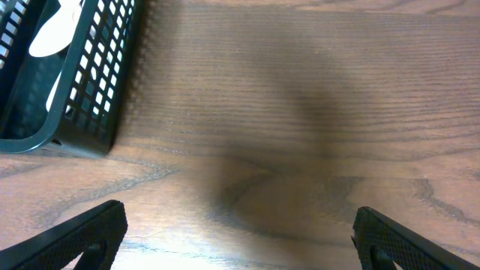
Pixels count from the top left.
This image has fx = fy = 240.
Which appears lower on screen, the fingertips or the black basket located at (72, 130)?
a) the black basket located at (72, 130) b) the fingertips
b) the fingertips
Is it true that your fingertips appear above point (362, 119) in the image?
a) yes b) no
b) no
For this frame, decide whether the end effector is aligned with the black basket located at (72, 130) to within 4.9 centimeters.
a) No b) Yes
a) No
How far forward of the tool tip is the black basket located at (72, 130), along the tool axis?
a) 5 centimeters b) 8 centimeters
b) 8 centimeters
